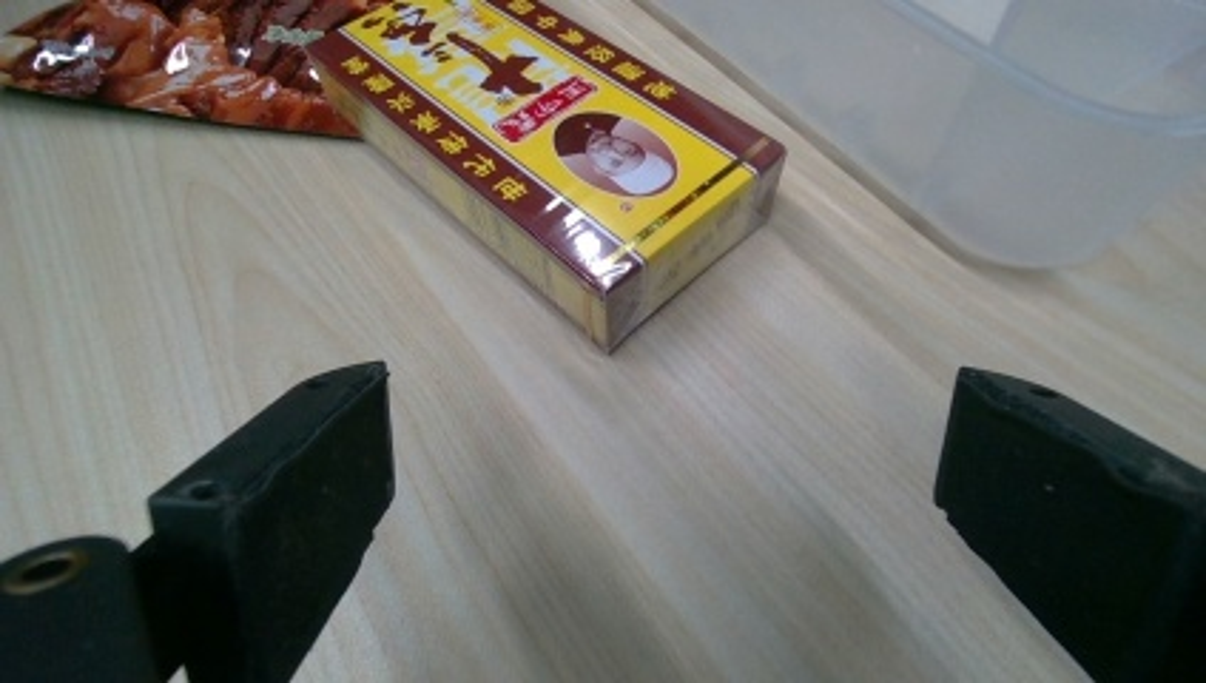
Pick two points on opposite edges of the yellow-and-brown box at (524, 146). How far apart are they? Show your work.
Physical size ≈ 5.9 cm
Endpoints: (461, 218), (613, 45)
Size in pixels = sqrt((613 - 461)^2 + (218 - 45)^2) = 230 px
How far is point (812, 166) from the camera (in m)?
0.17
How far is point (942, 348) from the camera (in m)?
0.14
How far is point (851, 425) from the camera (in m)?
0.13
